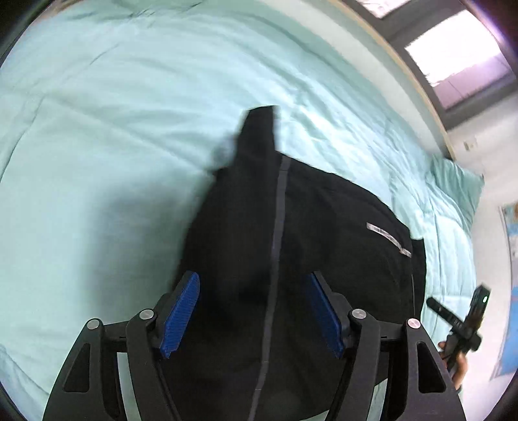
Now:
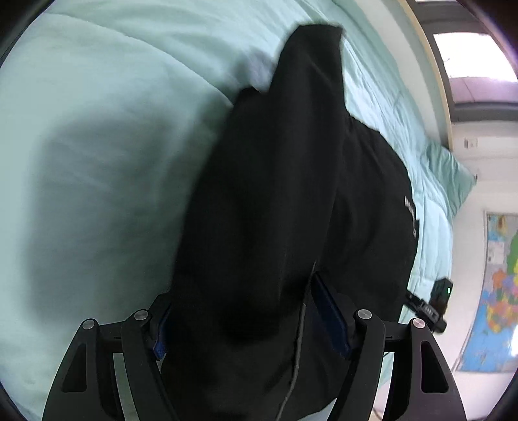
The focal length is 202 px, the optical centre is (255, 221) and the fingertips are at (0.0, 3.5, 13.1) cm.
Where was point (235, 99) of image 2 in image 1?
[217, 176]
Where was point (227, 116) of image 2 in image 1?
[211, 191]
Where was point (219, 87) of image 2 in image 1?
[205, 169]
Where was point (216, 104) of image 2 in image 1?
[203, 182]
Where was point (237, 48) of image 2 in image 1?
[215, 136]
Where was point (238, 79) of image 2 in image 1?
[217, 161]
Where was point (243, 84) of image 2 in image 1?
[221, 164]
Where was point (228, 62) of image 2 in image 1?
[209, 149]
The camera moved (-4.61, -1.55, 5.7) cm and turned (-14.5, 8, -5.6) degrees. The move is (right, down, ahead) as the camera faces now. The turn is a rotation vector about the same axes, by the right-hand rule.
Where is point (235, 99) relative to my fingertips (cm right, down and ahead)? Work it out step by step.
Same point in image 1: (217, 176)
Lens distortion: significant, but it mostly cancels in the depth
Without the rotation = (217, 176) rotated by (14.5, -8, 5.6) degrees = (189, 109)
Disparity in x = 189 - 235 = -46 px
Pixels from centre = 189 - 255 = -66 px
Depth = (focal length * move right - pixels from centre * move ahead) / disparity = (202 * (-4.61) - (-66) * 5.7) / (-46) = (-931.22 - (-376.2)) / (-46) = -555.02 / (-46) = 12.1 cm
Right of the camera ~ -1.3 cm
Down from the camera ~ -8.5 cm
Offset = (right, down, depth) - fingertips = (-1.3, -8.5, 12.1) - (0.0, 3.5, 13.1) = (-1.3, -12.0, -1.0) cm
Between the fingers? no
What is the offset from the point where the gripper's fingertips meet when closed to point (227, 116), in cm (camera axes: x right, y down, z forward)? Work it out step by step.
Same point in image 1: (211, 191)
Lens distortion: significant, but it mostly cancels in the depth
Without the rotation = (211, 191) rotated by (14.5, -8, 5.6) degrees = (182, 127)
Disparity in x = 182 - 227 = -45 px
Pixels from centre = 182 - 255 = -73 px
Depth = (focal length * move right - pixels from centre * move ahead) / disparity = (202 * (-4.61) - (-73) * 5.7) / (-45) = (-931.22 - (-416.1)) / (-45) = -515.12 / (-45) = 11.4 cm
Right of the camera ~ -1.8 cm
Down from the camera ~ -6.7 cm
Offset = (right, down, depth) - fingertips = (-1.8, -6.7, 11.4) - (0.0, 3.5, 13.1) = (-1.8, -10.2, -1.7) cm
Between the fingers? no
